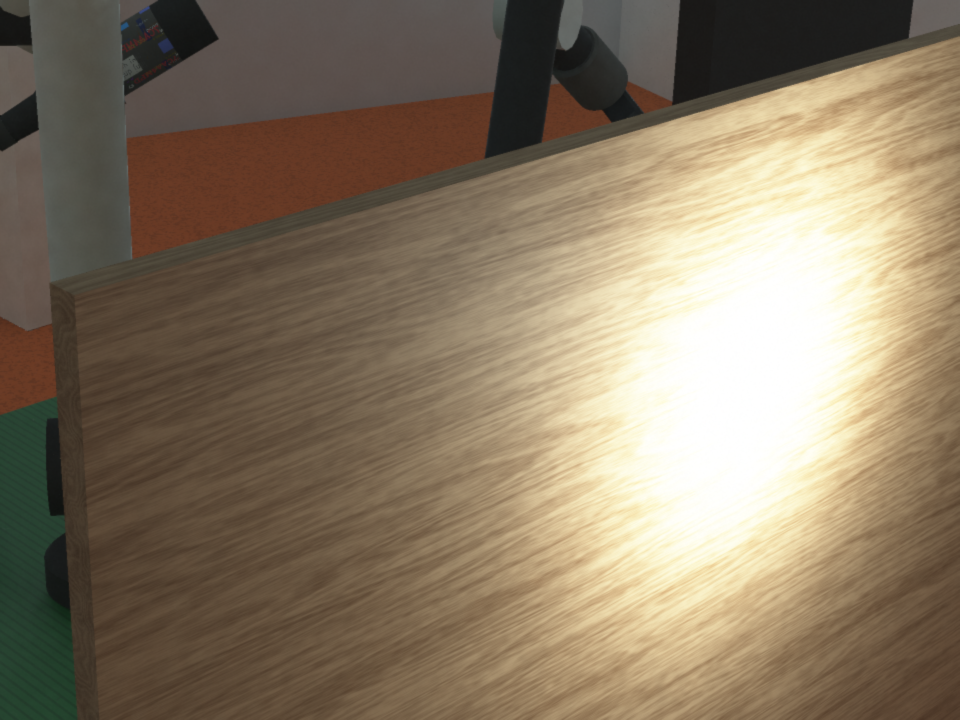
Pixel <354, 458> lies at roughly 1.03 metres from the camera.
Between pixel <167, 64> and pixel <65, 251>, the object deeper in the scene is pixel <167, 64>.
The estimated distance from pixel <65, 251> to pixel <167, 64> is 0.39 metres.
The range from the camera to pixel <61, 544> is 1.65 metres.
Pixel <515, 5> is at a depth of 1.66 metres.
Between pixel <176, 201> and pixel <53, 455>, the nearer to the camera turns out to be pixel <53, 455>.
The distance of pixel <176, 201> from pixel <61, 544> is about 3.13 metres.
